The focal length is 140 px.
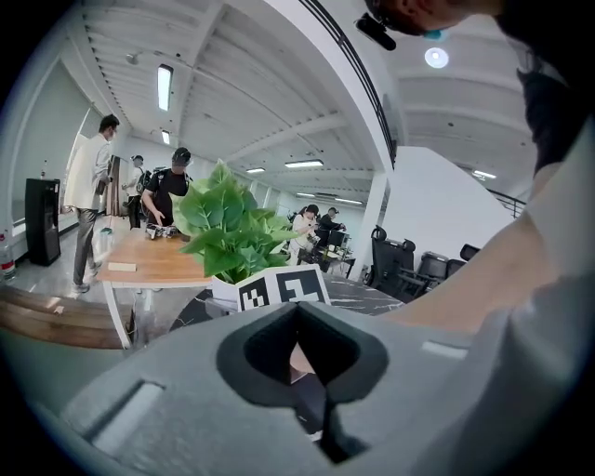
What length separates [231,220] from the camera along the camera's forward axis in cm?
17.0

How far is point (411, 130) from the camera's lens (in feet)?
11.945

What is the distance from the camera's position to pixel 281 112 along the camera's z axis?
74.87 inches

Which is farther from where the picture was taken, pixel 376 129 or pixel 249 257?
pixel 376 129

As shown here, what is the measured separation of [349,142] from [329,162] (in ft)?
3.477

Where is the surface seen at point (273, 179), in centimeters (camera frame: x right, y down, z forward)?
(-97.3, -233.2, 554.7)

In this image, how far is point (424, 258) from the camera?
209.5cm

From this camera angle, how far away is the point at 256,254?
0.178 meters

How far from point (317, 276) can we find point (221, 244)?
12.1cm

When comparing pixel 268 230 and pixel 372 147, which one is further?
pixel 372 147

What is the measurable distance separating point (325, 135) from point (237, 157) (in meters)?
3.027

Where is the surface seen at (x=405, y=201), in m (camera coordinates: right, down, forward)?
(2.673, -0.858, 2.906)

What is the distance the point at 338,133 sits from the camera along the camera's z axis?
211.4 cm

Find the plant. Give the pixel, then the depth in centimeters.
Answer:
(232, 228), 17.5 centimeters

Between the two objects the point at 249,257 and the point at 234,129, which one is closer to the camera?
the point at 249,257

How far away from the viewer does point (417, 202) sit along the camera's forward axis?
271.4cm

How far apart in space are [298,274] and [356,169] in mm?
3984

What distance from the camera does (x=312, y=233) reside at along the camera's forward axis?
2330 millimetres
